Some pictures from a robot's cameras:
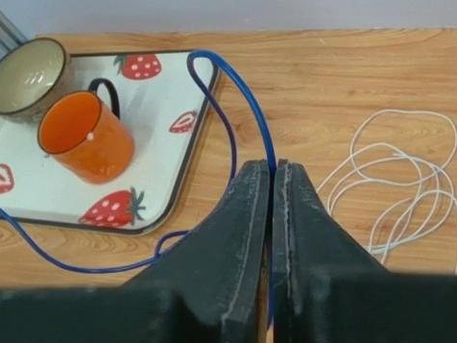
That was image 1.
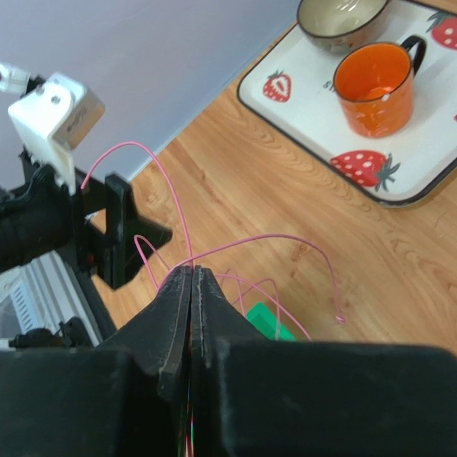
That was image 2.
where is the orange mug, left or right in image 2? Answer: Right.
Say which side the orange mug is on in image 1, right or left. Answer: Left.
